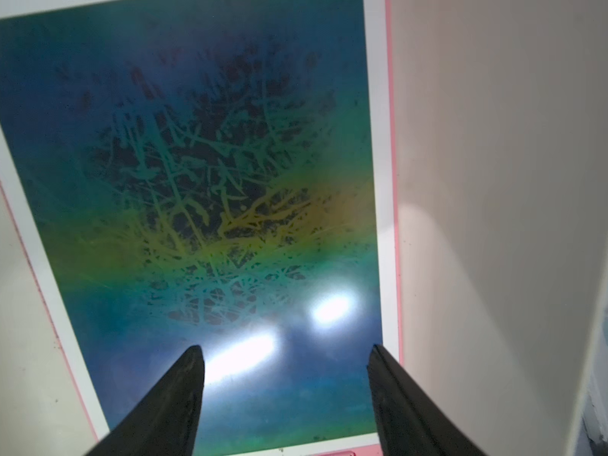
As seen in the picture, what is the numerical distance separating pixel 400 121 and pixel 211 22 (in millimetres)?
95

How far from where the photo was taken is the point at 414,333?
154mm

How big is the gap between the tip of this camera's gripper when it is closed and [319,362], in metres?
0.07

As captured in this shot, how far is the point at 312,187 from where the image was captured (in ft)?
0.42

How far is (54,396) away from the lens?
14.6 centimetres

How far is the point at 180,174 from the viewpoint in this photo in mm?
121

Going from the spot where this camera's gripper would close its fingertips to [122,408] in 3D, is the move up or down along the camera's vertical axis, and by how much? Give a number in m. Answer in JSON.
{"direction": "down", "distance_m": 0.054}

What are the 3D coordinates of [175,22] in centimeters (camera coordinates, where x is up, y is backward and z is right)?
(8.2, -10.4, -5.5)

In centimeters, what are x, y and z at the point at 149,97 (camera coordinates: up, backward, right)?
(5.6, -11.0, -7.0)

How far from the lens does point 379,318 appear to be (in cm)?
15.1

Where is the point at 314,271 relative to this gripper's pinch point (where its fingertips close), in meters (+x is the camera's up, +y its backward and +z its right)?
(0.026, -0.045, 0.011)

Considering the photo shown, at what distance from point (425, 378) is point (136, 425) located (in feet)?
0.52

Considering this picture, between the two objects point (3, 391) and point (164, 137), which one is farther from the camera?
point (3, 391)

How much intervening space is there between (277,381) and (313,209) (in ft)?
0.33

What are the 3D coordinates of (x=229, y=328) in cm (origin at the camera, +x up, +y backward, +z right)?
(-5.3, -14.4, -4.3)

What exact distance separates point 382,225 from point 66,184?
6.27 inches

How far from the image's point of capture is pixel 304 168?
0.13 metres

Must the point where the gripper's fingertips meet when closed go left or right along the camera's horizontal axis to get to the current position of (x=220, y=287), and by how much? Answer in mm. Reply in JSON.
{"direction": "left", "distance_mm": 40}

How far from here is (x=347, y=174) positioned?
5.11 inches

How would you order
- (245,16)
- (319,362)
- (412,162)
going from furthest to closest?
(319,362)
(412,162)
(245,16)

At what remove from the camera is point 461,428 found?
0.526 ft

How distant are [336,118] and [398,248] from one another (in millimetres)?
71

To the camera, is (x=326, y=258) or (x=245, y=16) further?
(x=326, y=258)

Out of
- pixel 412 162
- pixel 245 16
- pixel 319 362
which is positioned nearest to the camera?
pixel 245 16

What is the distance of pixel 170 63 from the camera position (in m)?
0.11

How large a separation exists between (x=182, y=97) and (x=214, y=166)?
0.03 meters

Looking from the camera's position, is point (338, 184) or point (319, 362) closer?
point (338, 184)
